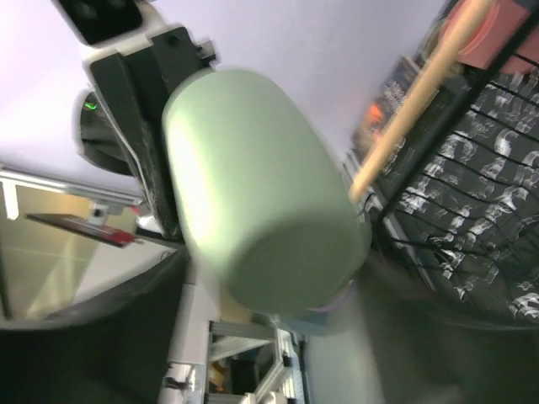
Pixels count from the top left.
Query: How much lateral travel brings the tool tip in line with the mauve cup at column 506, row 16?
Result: right by 10.9 in
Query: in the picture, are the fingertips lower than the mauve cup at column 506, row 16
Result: yes
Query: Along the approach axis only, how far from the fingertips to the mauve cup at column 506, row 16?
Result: 13.2 in
